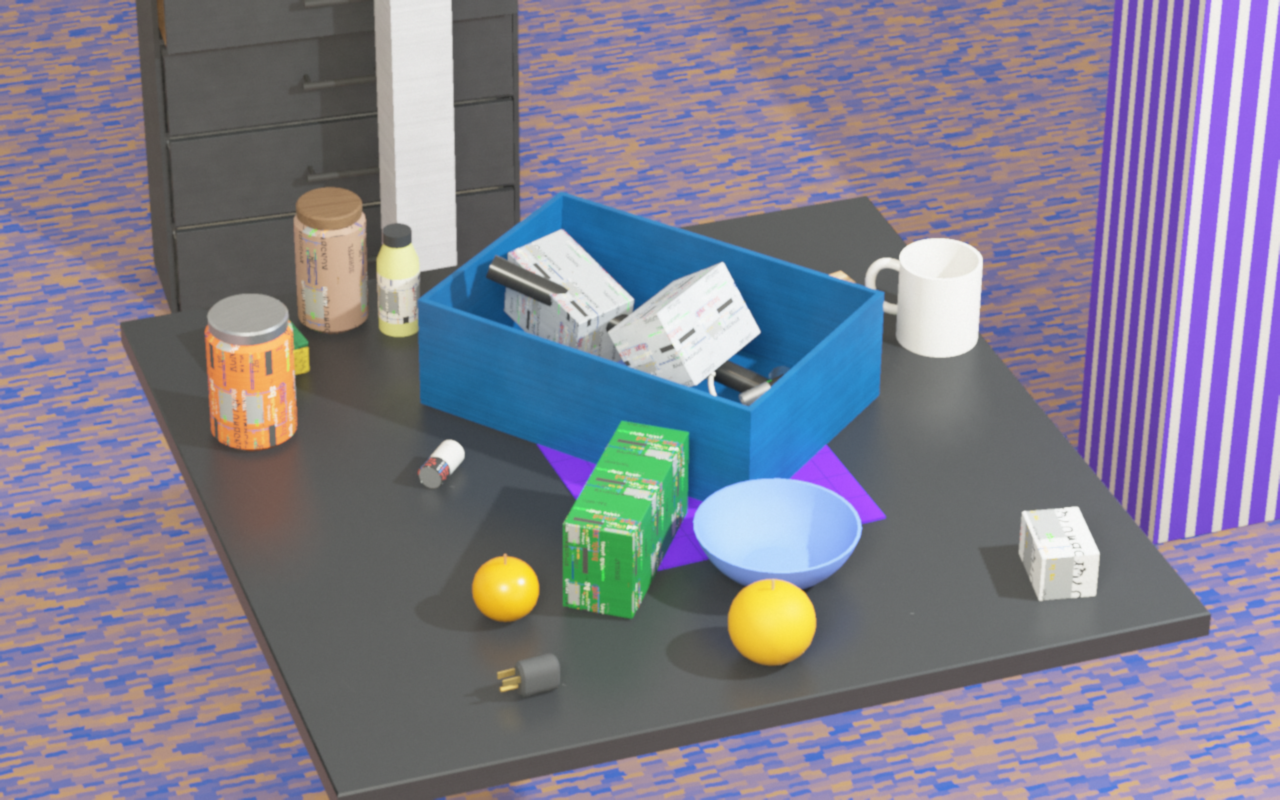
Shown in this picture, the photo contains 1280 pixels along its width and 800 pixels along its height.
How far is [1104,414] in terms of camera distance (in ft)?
16.497

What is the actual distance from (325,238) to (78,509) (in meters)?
1.299

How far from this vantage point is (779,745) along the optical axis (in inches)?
180.55

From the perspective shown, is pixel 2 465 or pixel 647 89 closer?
pixel 2 465

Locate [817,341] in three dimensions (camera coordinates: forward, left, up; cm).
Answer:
(379.4, -17.9, 5.9)

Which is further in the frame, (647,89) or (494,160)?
(647,89)

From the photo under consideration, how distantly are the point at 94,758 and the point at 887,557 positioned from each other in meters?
1.370

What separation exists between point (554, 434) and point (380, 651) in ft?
1.203

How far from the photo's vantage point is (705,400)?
11.693 feet

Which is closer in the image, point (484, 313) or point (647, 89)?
point (484, 313)

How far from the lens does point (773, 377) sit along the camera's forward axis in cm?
375.2

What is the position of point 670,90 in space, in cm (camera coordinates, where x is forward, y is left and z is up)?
(603.0, -4.9, 49.5)

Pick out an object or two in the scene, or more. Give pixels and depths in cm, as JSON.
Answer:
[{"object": "box", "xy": [1058, 553], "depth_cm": 347.5}]

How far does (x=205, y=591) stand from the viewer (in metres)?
4.850

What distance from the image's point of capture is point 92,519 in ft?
16.361

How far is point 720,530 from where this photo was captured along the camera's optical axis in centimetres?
354.4

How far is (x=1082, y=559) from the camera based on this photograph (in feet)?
11.405

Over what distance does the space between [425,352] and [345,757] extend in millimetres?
575
